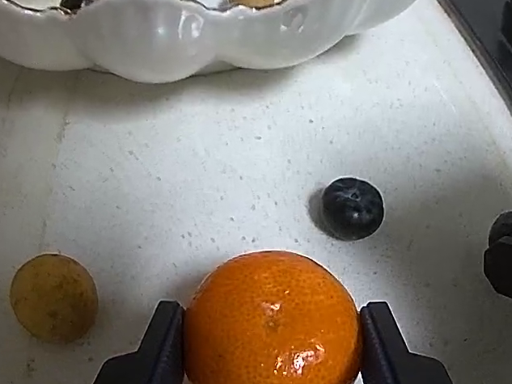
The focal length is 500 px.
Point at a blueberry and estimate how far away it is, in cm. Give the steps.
Pixel: (353, 208)
Edge pixels: (315, 209), (384, 209)
Size in the image = 384 − 315 = 69 px
Actual size ≈ 2.4 cm
Distance from the camera = focal length × actual size ÷ size in the image = 500 × 2.4 ÷ 69 = 17.4 cm
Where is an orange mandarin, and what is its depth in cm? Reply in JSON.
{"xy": [272, 339], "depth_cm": 10.4}
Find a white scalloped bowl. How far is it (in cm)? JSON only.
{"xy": [197, 35], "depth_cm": 15.1}
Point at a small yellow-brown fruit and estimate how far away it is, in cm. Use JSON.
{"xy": [53, 297], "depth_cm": 12.6}
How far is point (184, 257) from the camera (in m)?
0.16
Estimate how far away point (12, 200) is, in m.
0.17
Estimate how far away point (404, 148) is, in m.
0.20
